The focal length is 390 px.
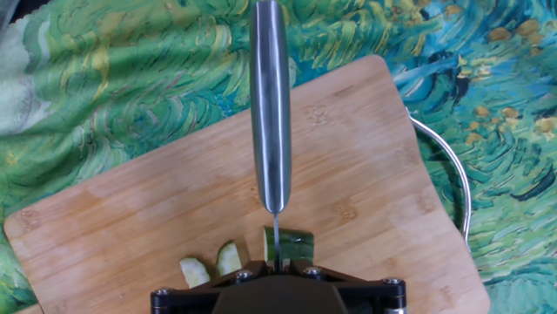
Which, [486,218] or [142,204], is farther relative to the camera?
[486,218]

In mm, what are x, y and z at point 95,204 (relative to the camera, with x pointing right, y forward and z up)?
(-151, 319, -34)

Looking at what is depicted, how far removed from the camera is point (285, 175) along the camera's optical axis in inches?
6.34

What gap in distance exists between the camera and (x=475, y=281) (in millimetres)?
328

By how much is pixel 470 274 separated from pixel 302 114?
192 millimetres

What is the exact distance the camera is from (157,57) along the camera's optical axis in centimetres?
32.6

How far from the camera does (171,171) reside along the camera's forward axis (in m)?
0.320

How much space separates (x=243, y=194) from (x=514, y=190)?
0.233 metres

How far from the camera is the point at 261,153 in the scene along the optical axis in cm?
15.8

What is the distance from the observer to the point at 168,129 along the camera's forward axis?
13.13 inches

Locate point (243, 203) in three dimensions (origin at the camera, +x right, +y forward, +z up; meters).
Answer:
(-0.031, 0.322, -0.034)

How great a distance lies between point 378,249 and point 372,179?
0.189 ft

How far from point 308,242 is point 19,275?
9.73 inches

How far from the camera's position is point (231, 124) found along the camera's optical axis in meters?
0.321

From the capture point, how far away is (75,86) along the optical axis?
1.079 feet

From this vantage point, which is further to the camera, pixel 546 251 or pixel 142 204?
pixel 546 251

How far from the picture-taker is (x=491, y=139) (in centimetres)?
34.0

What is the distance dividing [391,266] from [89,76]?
296 millimetres

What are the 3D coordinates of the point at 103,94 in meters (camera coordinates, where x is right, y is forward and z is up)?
(-0.149, 0.330, 0.057)

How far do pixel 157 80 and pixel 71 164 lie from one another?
0.100 meters
